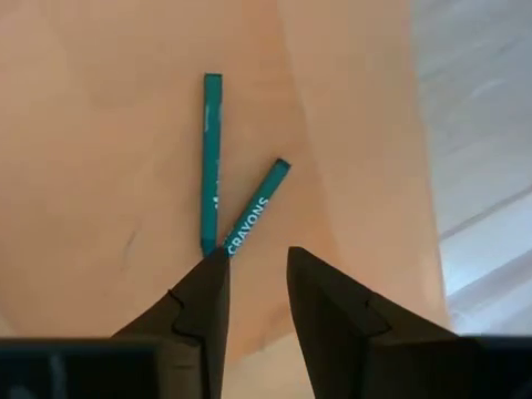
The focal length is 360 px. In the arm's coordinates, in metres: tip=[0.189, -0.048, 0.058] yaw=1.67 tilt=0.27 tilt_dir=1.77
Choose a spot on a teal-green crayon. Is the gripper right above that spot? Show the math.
Teal-green crayon: pixel (274, 177)
Where the gripper would land: (212, 202)
Gap right in the picture ≈ 0.030 m
Gap up in the picture ≈ 0.009 m
Picture right, in the arm's axes = (cos(yaw), sin(yaw)) = (cos(1.67), sin(1.67)) = (-0.099, 0.995)
Picture up, in the arm's axes = (-sin(yaw), cos(yaw)) = (-0.995, -0.099)
Move = gap right × picture right + gap up × picture up = 0.030 × (-0.099, 0.995) + 0.009 × (-0.995, -0.099) = (-0.012, 0.029) m
Goal = tip + move = (0.189, -0.048) + (-0.012, 0.029) = (0.177, -0.019) m
Distance to move = √((-0.012)² + 0.029²) = 0.031 m
Lined up (within 0.02 m)? 0.031 ≥ 0.02, so no
